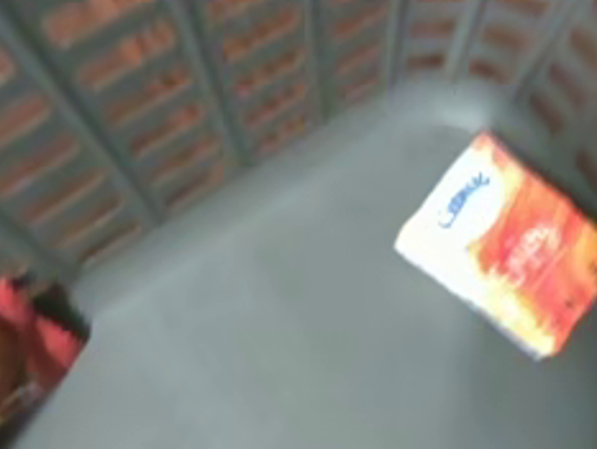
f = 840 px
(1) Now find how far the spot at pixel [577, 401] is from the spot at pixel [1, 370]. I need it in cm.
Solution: Approximately 20 cm
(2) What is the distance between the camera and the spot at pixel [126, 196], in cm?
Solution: Approximately 29 cm
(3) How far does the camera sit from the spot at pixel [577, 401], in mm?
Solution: Approximately 310 mm
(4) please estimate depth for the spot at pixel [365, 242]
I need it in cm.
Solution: Approximately 33 cm
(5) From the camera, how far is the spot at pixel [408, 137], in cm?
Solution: Approximately 34 cm
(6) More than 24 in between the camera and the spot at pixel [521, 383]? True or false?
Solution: False
